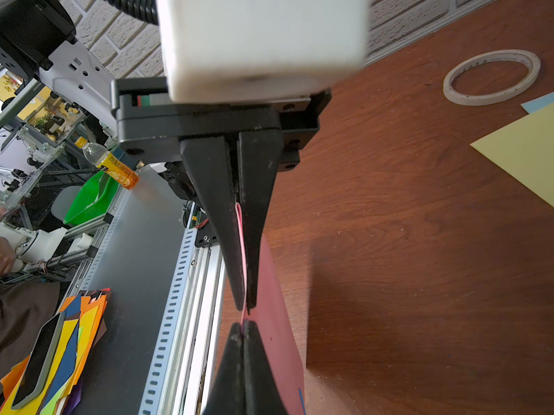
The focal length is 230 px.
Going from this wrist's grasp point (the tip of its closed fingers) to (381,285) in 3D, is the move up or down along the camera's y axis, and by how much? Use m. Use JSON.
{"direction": "down", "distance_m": 0.033}

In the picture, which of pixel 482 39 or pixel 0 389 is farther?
pixel 0 389

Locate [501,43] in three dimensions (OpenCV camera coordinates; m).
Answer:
(0.318, -0.220, 0.380)

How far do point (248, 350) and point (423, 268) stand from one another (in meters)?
0.262

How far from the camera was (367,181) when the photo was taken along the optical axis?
0.362 m

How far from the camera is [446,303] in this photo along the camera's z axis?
256 millimetres

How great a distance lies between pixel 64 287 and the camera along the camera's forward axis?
0.627 meters

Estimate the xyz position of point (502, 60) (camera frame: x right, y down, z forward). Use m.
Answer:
(0.307, -0.190, 0.366)

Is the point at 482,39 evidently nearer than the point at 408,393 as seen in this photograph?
No

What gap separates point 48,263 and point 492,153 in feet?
3.512

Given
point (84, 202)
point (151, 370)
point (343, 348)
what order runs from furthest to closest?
point (84, 202) → point (151, 370) → point (343, 348)

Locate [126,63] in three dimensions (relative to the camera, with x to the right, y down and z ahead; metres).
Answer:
(-0.394, -0.353, 0.557)

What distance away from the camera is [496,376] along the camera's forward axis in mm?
220

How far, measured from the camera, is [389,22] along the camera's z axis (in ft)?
1.710

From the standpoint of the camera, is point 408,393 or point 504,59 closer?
point 408,393

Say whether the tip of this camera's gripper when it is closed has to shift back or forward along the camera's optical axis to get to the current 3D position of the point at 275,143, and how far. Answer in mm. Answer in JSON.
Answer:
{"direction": "forward", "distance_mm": 19}

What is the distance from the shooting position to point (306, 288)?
321 millimetres

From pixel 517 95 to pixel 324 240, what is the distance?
28.9cm

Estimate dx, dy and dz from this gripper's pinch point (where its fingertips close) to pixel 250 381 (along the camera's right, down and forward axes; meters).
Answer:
(0.005, -0.004, -0.030)

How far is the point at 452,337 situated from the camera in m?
0.242

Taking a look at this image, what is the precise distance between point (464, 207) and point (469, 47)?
272mm

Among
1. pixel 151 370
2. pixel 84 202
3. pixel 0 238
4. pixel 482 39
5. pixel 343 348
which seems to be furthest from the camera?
pixel 84 202

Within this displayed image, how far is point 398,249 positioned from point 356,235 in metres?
0.050

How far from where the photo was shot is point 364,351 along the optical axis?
26.2 cm

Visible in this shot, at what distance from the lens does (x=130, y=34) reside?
50.7 cm

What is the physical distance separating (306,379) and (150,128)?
0.286 meters

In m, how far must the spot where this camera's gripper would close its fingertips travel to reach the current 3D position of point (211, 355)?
0.292
